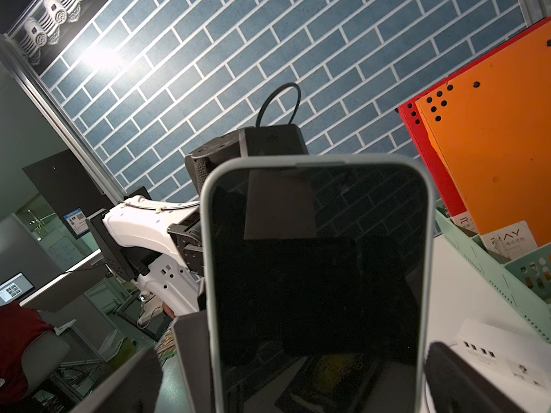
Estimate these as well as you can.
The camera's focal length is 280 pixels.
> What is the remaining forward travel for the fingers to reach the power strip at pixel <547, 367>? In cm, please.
12.4 centimeters.
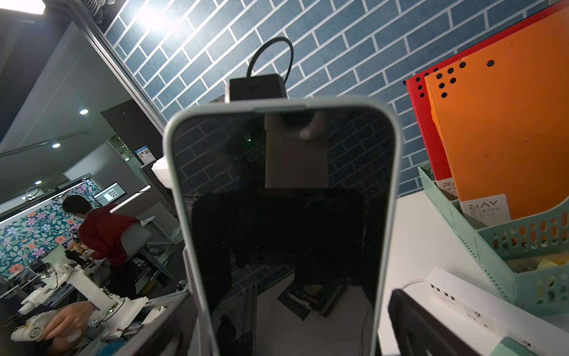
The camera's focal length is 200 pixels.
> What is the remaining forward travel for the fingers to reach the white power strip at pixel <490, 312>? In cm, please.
10.8 centimeters.
